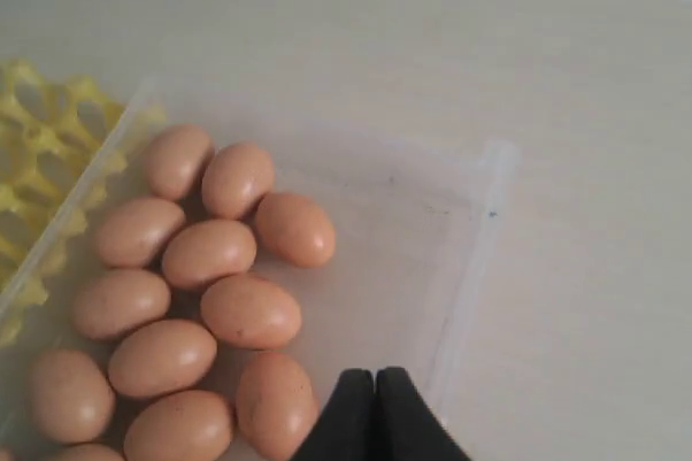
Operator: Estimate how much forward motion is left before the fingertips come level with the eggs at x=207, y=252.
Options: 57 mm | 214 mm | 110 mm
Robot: 214 mm
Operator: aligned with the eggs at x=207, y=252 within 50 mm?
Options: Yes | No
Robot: No
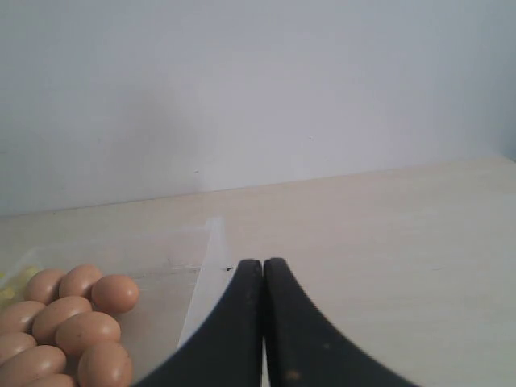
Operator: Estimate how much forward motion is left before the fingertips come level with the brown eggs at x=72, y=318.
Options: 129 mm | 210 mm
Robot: 210 mm
